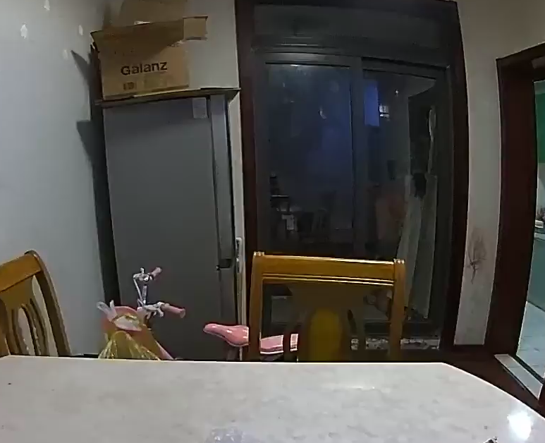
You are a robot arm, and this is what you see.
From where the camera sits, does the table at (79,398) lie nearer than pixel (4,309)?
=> yes
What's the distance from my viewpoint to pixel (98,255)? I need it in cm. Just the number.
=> 199.2
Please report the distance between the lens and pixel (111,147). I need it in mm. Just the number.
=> 1920
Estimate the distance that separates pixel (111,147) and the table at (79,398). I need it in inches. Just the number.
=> 57.4
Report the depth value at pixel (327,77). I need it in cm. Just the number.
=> 280.6
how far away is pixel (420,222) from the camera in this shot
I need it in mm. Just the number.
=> 3097
